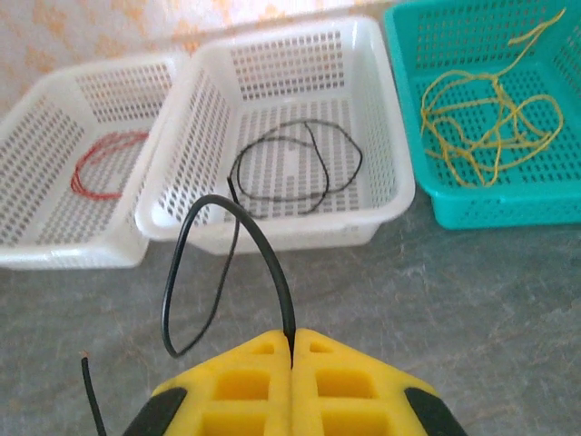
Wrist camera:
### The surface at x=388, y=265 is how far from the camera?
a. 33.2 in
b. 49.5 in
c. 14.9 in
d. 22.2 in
c

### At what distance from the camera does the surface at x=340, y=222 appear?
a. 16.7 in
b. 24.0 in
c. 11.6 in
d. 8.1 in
c

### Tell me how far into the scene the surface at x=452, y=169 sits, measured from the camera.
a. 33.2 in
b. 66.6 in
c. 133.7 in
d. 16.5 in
d

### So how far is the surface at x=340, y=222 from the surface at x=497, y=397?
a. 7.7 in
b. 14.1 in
a

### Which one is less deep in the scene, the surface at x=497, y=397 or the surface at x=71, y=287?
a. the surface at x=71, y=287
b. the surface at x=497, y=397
b

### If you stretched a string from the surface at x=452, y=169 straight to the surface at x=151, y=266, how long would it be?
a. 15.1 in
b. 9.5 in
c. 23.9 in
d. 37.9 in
a

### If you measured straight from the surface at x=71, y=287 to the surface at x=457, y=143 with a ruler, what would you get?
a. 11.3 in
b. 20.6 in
b

